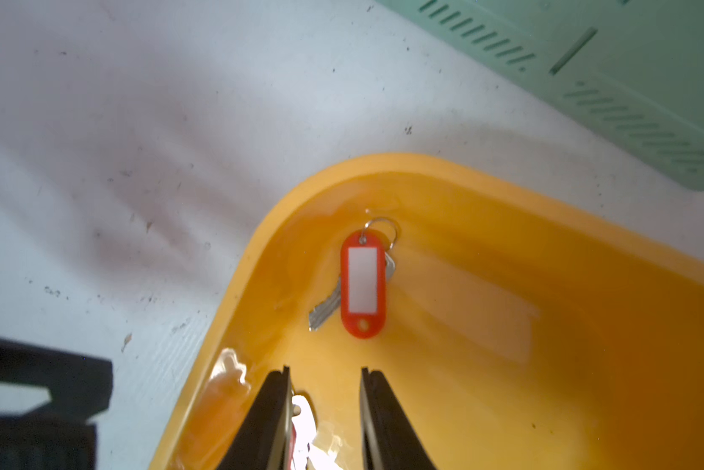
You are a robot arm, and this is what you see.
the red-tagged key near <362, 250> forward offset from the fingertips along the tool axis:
5.7 cm
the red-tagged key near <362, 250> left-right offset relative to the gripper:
right: 1.4 cm
